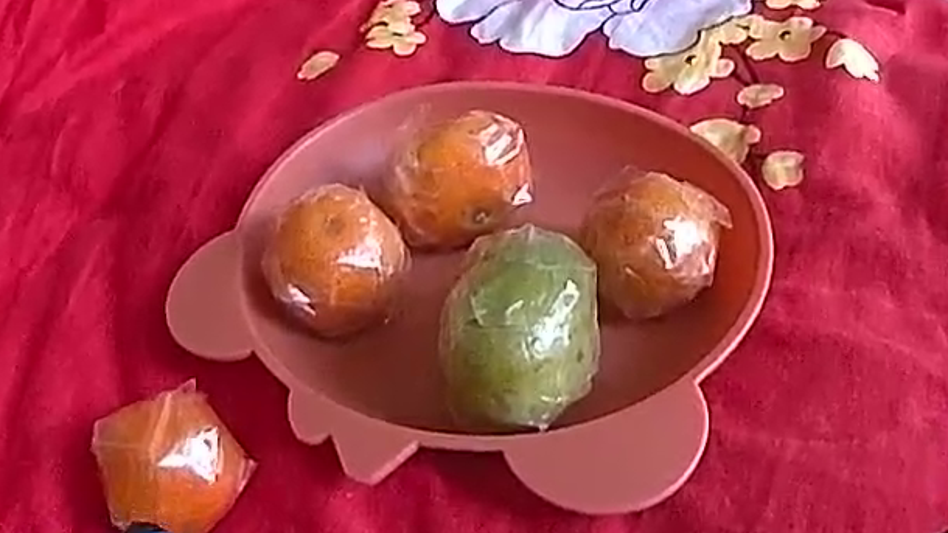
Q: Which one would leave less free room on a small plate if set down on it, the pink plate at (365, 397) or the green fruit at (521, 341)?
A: the pink plate
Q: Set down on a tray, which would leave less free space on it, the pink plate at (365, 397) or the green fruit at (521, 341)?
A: the pink plate
